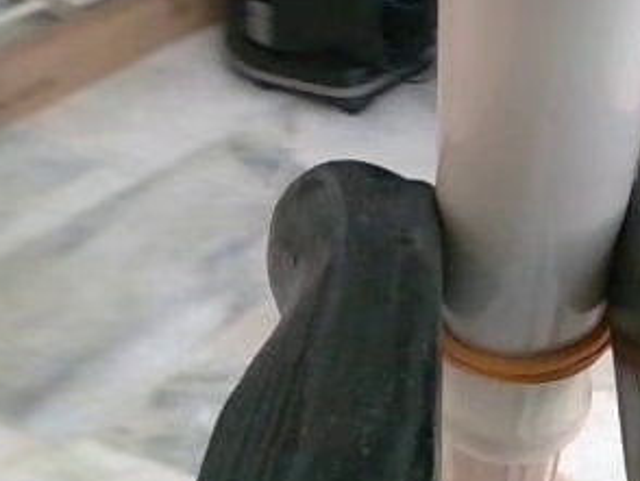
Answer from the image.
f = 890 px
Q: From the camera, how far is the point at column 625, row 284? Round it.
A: 3 inches
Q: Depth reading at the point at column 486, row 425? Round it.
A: 4 inches
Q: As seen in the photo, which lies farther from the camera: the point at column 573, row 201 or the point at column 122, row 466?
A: the point at column 122, row 466
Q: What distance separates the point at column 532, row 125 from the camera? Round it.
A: 3 inches
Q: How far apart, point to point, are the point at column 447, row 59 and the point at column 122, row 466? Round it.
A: 38 inches
